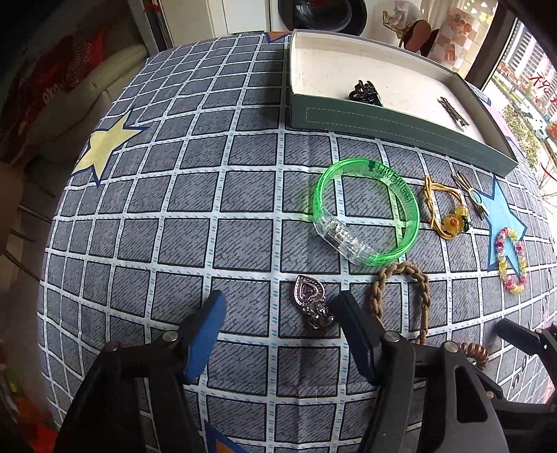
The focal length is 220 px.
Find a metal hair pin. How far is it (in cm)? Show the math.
Pixel: (308, 290)
Opposite edges: (298, 304), (324, 296)
Apparent span = √((324 − 298)² + (304 − 296)²) = 27 px
Physical span ≈ 1.6 cm
Distance = focal length × physical span / apparent span = 220 × 1.6 / 27 = 13.0 cm
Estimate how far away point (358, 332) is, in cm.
8.0
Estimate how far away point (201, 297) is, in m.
0.12
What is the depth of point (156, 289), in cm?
12.6
